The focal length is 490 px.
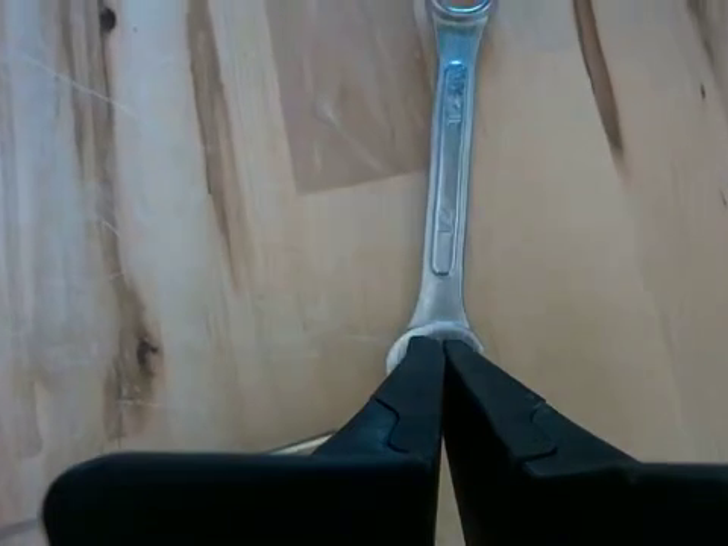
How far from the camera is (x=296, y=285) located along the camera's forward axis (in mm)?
136

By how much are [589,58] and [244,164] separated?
10.4 cm

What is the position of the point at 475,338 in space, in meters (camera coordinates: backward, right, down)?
(-0.127, 0.029, 0.017)

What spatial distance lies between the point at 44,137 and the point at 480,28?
0.13 m

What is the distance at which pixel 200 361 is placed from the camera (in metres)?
0.14

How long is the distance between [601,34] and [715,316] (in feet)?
0.28

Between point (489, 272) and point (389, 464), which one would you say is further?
point (489, 272)

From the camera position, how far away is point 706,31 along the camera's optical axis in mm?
137

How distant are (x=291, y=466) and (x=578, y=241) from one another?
0.12 metres

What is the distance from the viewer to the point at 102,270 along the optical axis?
0.467 ft

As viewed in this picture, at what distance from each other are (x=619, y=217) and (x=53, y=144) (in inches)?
6.54

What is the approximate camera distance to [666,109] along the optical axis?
0.14 meters

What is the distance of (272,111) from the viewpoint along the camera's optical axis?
14.5 cm

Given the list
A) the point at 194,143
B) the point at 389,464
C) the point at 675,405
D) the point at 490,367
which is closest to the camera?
the point at 389,464

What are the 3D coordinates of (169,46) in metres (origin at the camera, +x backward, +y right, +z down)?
(-0.152, -0.060, -0.070)

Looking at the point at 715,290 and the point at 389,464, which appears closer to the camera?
the point at 389,464

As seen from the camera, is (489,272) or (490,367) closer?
(490,367)

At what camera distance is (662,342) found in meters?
0.12

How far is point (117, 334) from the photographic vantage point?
5.46 inches

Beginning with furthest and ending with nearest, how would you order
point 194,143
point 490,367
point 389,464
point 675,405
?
point 194,143 > point 675,405 > point 490,367 > point 389,464

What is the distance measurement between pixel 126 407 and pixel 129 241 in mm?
46

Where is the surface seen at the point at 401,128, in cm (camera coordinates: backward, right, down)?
(-14.1, 1.1, -4.2)

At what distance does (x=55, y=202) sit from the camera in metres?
0.15
